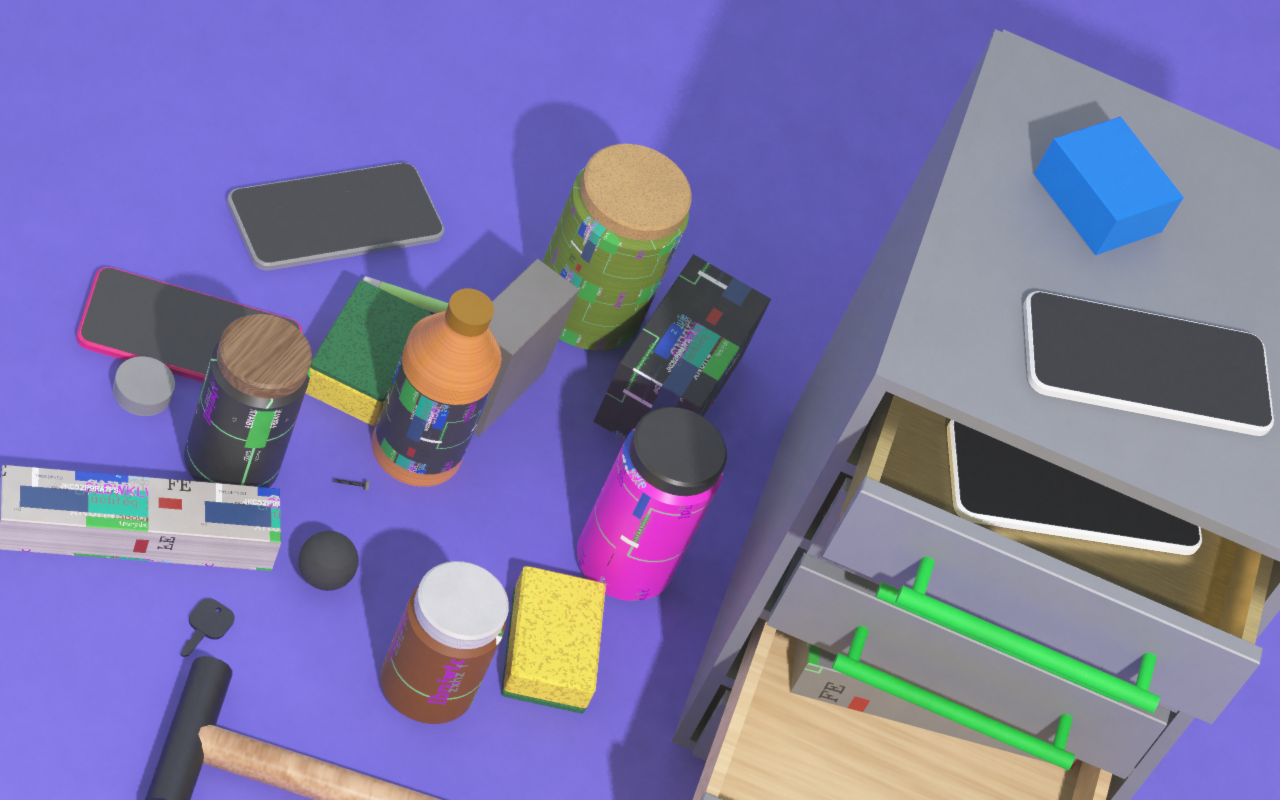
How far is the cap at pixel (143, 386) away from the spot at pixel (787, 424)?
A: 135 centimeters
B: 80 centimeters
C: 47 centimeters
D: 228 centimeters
C

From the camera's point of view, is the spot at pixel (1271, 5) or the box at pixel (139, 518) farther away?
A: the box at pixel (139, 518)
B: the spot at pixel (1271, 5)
B

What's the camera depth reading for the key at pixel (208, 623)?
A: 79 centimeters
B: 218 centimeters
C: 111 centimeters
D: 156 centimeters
B

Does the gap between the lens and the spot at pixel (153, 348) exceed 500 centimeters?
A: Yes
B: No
B

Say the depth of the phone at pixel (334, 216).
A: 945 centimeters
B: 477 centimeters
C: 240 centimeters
C

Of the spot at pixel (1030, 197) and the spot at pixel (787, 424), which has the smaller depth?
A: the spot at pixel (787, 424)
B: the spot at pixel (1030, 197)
B

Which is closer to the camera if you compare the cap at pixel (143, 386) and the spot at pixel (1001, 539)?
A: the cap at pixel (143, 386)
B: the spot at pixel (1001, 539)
B

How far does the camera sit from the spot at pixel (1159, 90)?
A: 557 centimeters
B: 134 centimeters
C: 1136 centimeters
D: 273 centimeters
D

